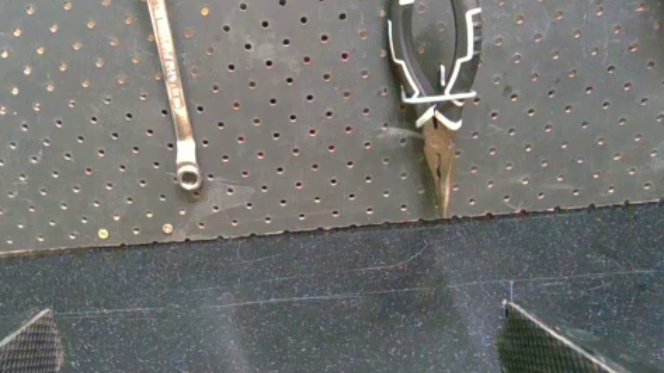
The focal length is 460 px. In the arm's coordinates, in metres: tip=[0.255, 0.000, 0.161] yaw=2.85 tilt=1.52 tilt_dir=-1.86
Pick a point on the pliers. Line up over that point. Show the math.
Pliers: pixel (434, 93)
Spot straight below the gripper: below the image
Gap right in the image ≈ 0.096 m
Gap up in the image ≈ 0.232 m
Image right, in the arm's axes = (cos(yaw), sin(yaw)) = (cos(2.85), sin(2.85)) = (-0.958, 0.287)
Image up, in the arm's axes = (-sin(yaw), cos(yaw)) = (-0.287, -0.958)
Move = gap right * image right + gap up * image up = 0.096 * (-0.958, 0.287) + 0.232 * (-0.287, -0.958) = (-0.159, -0.195) m
New position = tip + move = (0.255, 0.000) + (-0.159, -0.195) = (0.096, -0.195) m
Distance to move = sqrt((-0.159)^2 + (-0.195)^2) = 0.252 m
Lined up before moving (within 0.02 m)? 0.252 >= 0.02, so no
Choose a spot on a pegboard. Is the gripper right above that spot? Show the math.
Pegboard: pixel (0, 135)
Spot straight below the gripper: below the image
Gap right in the image ≈ -0.216 m
Gap up in the image ≈ 0.222 m
Image right, in the arm's axes = (cos(yaw), sin(yaw)) = (cos(2.85), sin(2.85)) = (-0.958, 0.287)
Image up, in the arm's axes = (-sin(yaw), cos(yaw)) = (-0.287, -0.958)
Move = gap right * image right + gap up * image up = -0.216 * (-0.958, 0.287) + 0.222 * (-0.287, -0.958) = (0.143, -0.275) m
New position = tip + move = (0.255, 0.000) + (0.143, -0.275) = (0.398, -0.275) m
Distance to move = sqrt(0.143^2 + (-0.275)^2) = 0.310 m
Lined up (within 0.02 m)? 0.310 >= 0.02, so no
